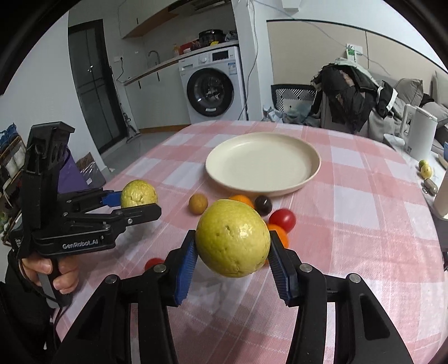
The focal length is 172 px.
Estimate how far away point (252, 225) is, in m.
0.10
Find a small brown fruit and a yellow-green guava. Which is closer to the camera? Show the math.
Small brown fruit: at (198, 203), depth ≈ 23.4 cm
Yellow-green guava: at (233, 238), depth ≈ 9.5 cm
Compare the depths: 9.5 < 23.4
Answer: yellow-green guava
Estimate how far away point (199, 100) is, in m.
1.56
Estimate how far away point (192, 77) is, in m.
1.40
